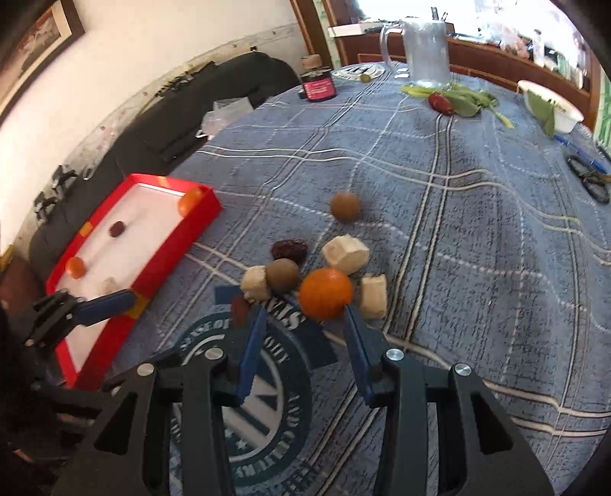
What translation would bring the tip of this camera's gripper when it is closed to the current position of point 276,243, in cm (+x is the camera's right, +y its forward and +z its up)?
(-1.9, 3.4, 4.2)

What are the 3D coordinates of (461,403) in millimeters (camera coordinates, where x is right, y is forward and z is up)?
(48, 47, -46)

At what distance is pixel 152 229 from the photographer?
0.789 ft

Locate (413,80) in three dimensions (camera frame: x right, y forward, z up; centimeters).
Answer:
(19.2, 29.1, 29.7)

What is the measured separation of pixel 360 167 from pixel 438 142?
0.096 metres

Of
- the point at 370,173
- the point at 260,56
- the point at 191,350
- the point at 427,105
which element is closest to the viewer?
the point at 191,350

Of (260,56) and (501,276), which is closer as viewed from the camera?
(501,276)

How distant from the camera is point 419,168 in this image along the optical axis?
189 mm

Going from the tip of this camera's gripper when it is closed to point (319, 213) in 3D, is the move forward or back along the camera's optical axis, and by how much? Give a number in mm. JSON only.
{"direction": "forward", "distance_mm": 60}

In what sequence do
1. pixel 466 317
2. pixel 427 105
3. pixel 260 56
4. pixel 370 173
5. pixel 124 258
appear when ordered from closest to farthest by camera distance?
pixel 466 317 → pixel 370 173 → pixel 124 258 → pixel 427 105 → pixel 260 56

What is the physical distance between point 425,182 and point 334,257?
11.6cm

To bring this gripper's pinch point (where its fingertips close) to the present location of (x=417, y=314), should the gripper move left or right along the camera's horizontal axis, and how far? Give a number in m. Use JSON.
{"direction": "right", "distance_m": 0.064}

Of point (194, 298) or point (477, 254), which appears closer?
point (477, 254)

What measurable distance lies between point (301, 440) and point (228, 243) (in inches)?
6.38

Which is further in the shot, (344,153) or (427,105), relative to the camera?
(427,105)

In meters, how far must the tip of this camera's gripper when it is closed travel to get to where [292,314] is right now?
0.017

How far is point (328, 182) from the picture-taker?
0.683 feet

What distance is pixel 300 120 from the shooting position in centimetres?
31.5

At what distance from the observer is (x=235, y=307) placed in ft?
0.472

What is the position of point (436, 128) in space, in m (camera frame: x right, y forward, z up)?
(0.149, 0.204, 0.139)

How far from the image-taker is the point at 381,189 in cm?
18.0

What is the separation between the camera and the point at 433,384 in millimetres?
62

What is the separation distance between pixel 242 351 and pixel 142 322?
0.520 feet

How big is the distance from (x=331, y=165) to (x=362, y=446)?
9.04 inches

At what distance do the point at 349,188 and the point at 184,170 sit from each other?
0.272 metres

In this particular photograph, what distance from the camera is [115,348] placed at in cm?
15.3

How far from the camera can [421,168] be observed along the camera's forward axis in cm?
18.8
